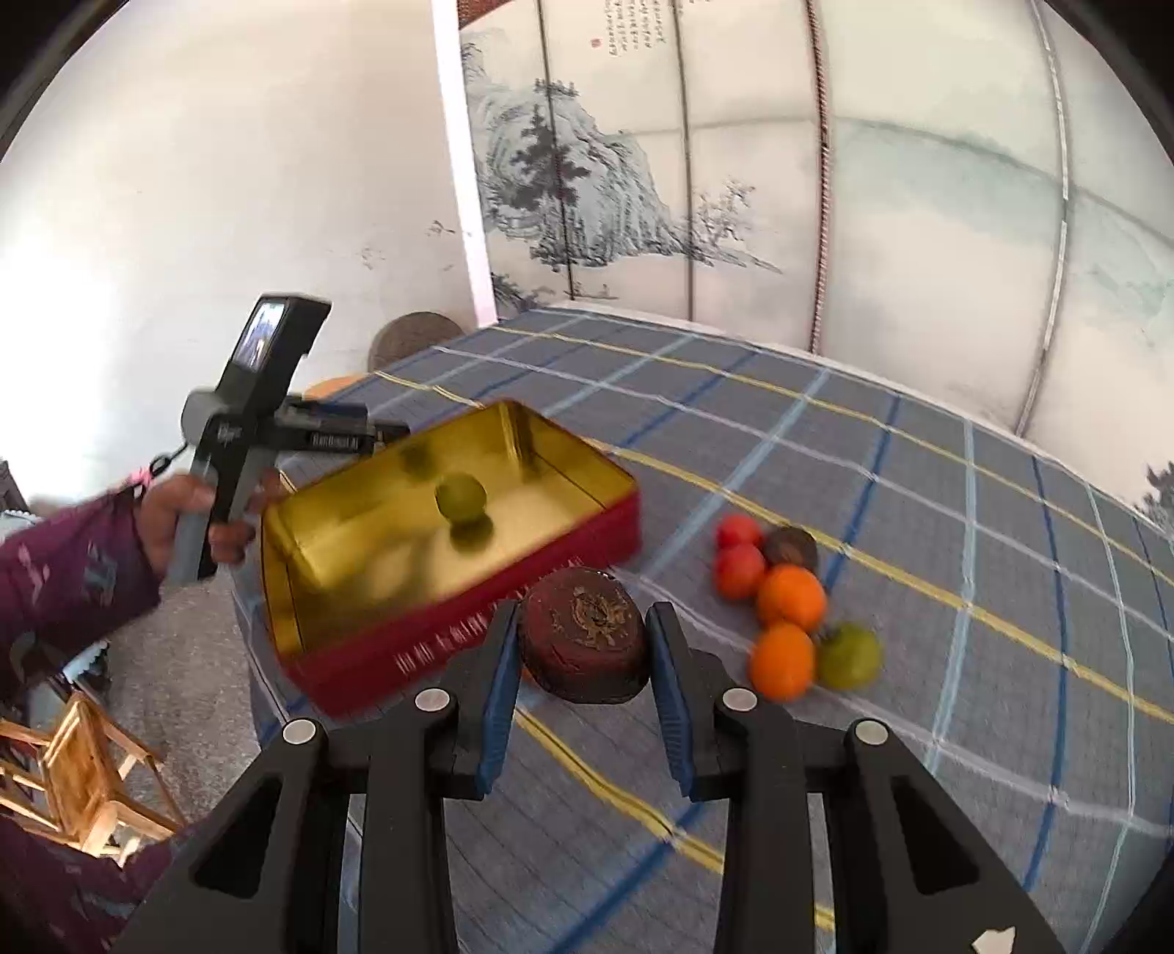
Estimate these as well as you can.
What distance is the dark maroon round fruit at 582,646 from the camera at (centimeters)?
Somewhere near 10.2 centimeters.
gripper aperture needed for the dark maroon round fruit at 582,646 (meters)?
I'd put it at 0.031 meters.
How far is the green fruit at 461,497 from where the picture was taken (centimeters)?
31.0 centimeters from the camera.
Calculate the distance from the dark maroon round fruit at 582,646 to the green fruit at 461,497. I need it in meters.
Around 0.227 meters.
